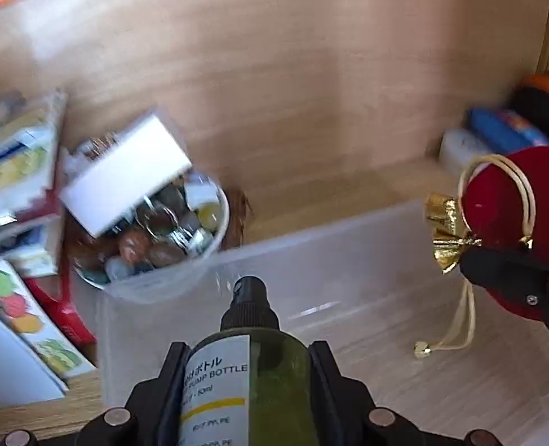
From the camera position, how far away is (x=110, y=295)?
148mm

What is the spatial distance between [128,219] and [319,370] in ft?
0.500

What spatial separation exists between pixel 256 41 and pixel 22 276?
206mm

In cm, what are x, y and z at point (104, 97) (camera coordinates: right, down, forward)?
(-11.1, -8.8, 20.2)

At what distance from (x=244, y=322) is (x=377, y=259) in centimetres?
12.4

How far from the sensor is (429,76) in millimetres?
285

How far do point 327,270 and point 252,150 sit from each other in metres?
0.125

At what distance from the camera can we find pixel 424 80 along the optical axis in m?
0.286

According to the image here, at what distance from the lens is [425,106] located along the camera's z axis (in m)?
0.308

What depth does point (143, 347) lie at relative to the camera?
0.194 metres

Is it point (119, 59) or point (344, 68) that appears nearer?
point (119, 59)

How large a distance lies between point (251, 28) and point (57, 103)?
0.439 ft

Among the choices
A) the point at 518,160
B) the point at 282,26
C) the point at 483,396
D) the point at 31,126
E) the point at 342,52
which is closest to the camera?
the point at 518,160

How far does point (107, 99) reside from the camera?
0.671 feet

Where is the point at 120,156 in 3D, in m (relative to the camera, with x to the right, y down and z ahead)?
(-0.079, -0.036, 0.164)

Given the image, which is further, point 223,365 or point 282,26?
point 282,26

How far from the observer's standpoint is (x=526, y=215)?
111mm

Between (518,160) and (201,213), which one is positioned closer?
(518,160)

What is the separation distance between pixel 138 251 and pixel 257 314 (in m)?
0.102

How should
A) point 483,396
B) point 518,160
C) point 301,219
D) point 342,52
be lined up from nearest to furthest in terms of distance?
1. point 518,160
2. point 483,396
3. point 342,52
4. point 301,219

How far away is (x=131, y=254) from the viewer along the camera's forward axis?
0.594 ft

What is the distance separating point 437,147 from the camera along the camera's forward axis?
35.0cm

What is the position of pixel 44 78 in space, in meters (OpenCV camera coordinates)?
(-0.145, -0.100, 0.174)
